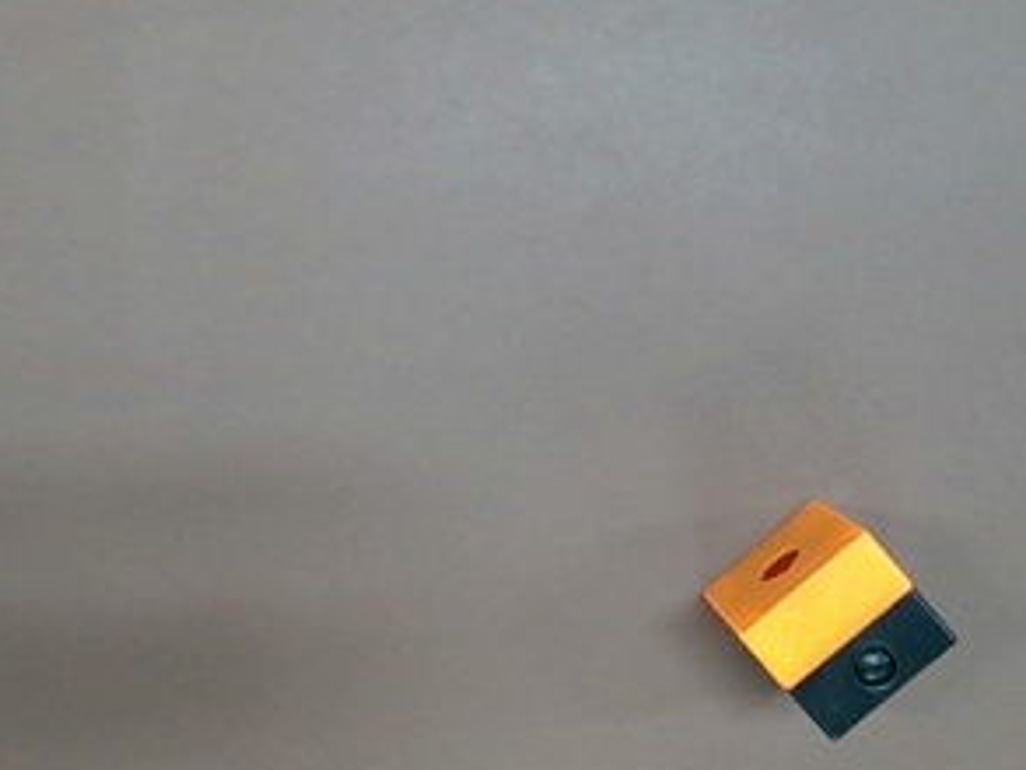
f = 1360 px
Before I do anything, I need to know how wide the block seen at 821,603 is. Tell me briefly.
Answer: Something like 7.3 centimeters.
